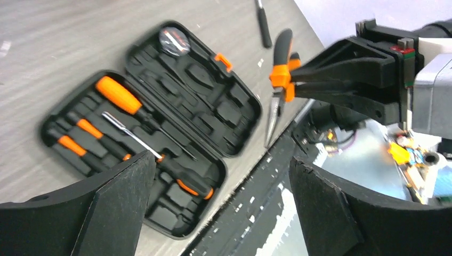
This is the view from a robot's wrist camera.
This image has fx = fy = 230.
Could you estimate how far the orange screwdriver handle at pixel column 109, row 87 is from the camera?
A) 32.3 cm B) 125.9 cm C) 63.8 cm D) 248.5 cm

A

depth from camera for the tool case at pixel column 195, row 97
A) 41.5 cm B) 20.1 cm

A

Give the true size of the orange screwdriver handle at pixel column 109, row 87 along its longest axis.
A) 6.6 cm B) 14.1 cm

A

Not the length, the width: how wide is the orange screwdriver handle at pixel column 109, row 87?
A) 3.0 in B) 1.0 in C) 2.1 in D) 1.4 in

B

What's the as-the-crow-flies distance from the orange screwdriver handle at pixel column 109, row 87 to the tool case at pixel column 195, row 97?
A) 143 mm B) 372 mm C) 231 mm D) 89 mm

A

